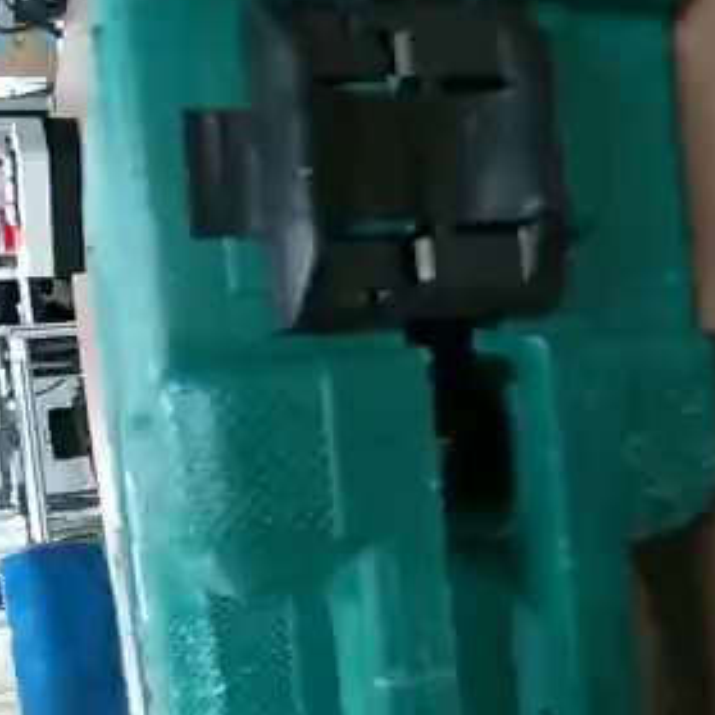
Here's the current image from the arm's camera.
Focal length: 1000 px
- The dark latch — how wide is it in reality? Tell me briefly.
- The breadth of the dark latch is about 5.1 centimeters.
